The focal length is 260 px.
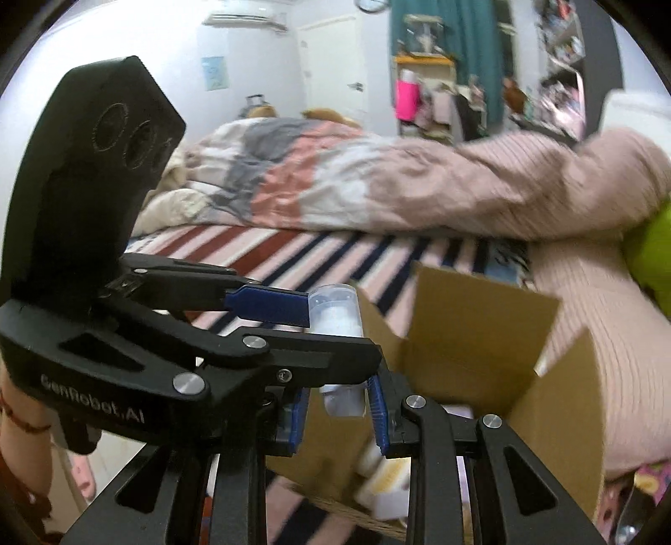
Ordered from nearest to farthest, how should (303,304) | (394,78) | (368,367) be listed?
(368,367) → (303,304) → (394,78)

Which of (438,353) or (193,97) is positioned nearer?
(438,353)

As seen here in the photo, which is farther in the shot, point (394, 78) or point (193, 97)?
point (394, 78)

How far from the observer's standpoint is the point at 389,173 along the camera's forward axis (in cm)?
49.8

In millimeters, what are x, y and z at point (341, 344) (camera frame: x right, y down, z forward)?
(2, 20, 86)

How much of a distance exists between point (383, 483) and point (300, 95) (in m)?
3.778

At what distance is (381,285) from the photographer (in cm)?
43.9

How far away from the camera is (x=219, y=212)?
681 mm

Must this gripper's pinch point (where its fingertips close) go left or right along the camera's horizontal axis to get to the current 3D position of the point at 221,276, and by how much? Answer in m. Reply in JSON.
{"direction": "left", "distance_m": 0.060}

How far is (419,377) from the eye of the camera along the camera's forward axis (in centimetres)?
24.2

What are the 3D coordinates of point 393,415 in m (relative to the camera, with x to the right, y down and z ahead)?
(0.019, 0.041, 0.073)

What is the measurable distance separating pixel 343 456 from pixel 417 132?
9.188ft

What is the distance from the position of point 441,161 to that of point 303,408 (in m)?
0.541

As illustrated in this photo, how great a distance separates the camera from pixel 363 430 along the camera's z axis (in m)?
0.191

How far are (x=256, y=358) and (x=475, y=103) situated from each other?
9.017ft

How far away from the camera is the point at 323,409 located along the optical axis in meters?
0.147

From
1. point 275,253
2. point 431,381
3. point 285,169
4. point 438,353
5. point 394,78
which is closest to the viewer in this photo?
point 438,353

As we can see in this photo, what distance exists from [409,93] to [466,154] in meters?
2.217

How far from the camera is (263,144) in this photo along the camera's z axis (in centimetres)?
69.9

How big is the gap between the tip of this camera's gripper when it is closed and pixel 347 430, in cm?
8.0

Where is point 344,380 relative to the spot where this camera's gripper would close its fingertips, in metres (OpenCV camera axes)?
(0.003, -0.003, -0.042)

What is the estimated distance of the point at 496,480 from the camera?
41mm

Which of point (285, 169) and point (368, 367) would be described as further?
point (285, 169)

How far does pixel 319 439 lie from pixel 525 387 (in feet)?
0.609

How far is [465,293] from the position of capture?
0.607 ft

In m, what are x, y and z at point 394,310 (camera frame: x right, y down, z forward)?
(0.092, 0.038, 0.392)

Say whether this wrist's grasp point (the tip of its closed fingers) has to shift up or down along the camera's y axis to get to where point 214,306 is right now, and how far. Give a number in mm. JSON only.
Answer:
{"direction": "up", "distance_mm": 26}
